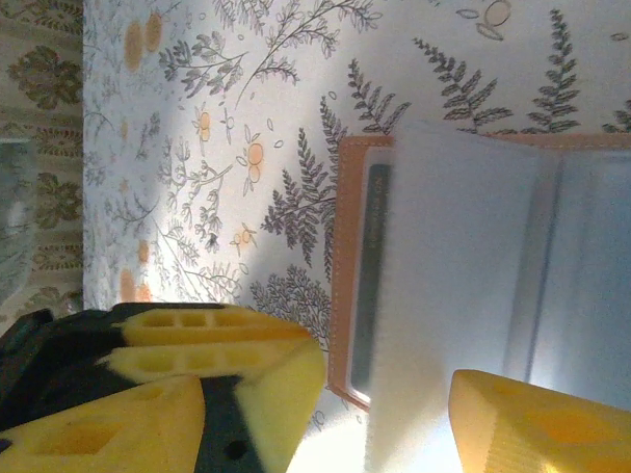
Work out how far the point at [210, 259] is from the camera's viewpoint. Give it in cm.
About 24.8 centimetres.

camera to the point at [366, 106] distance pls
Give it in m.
I'd say 0.154 metres.

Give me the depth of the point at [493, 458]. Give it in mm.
The depth is 72 millimetres.

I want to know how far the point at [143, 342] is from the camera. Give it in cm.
12.7 centimetres from the camera.

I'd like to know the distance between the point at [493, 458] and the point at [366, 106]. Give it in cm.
They're about 12.2 centimetres apart.

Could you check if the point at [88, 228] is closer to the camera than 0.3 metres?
Nope

